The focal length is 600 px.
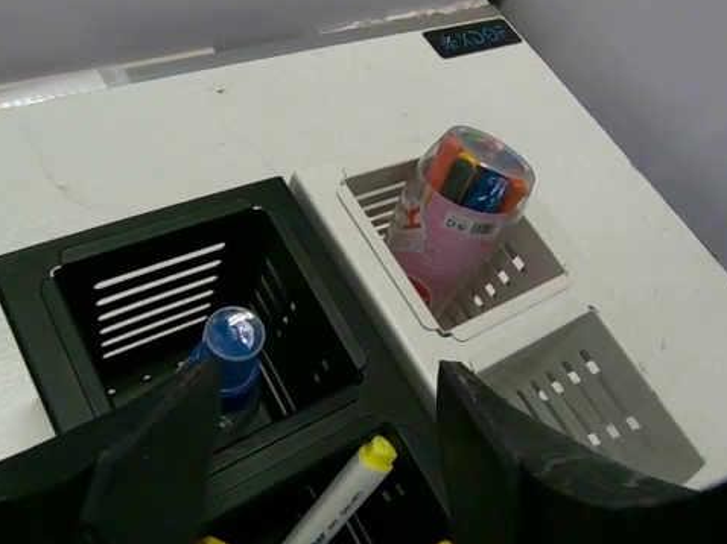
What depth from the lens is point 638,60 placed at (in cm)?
56.5

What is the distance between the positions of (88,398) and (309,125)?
1.005 feet

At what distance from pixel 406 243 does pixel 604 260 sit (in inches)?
10.65

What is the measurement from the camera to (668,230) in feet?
1.689

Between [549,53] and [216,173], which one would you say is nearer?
[216,173]

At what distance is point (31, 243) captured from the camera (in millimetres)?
322

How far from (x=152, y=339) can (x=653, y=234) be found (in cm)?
41.8

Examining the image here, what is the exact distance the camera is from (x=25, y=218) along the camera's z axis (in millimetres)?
328

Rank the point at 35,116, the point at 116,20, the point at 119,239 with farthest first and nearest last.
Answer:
the point at 116,20 → the point at 35,116 → the point at 119,239

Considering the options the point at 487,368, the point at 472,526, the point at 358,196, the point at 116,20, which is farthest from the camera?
the point at 116,20

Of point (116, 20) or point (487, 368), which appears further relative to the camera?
point (116, 20)

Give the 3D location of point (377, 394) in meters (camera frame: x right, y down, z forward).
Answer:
(0.005, 0.041, 0.200)

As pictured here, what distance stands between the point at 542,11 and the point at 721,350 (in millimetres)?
378

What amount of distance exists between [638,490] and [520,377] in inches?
9.19

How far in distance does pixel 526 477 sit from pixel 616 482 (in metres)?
0.011

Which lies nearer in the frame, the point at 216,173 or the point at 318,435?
the point at 318,435

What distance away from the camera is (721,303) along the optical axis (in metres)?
0.490

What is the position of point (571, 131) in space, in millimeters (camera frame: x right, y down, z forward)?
(184, -124, 542)

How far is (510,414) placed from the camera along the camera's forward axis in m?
0.104

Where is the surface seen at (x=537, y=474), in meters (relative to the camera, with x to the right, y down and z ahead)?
(0.023, 0.026, 0.076)

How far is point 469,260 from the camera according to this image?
0.837 feet

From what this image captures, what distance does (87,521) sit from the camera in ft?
0.240

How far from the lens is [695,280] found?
49.3cm
